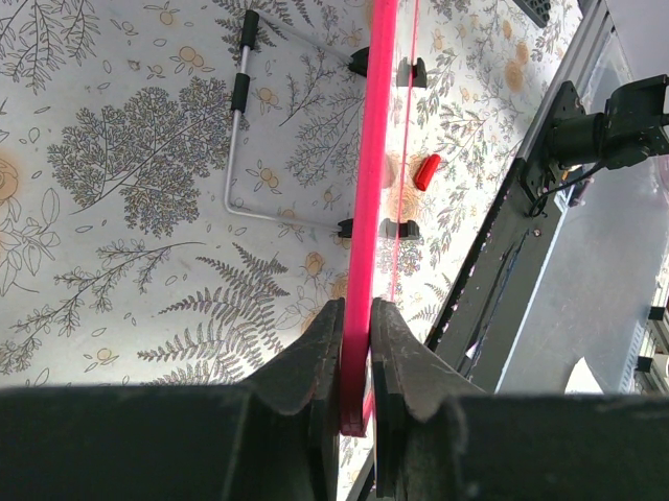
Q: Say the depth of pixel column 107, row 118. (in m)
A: 0.284 m.
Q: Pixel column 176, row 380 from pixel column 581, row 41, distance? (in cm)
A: The distance is about 72.0 cm.
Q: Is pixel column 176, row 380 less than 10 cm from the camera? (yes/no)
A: No.
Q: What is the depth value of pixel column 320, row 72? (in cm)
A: The camera is 37.5 cm from pixel column 320, row 72.
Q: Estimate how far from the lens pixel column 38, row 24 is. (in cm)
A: Estimated at 26.4 cm.
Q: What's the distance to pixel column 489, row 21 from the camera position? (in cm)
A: It's about 51.7 cm away.
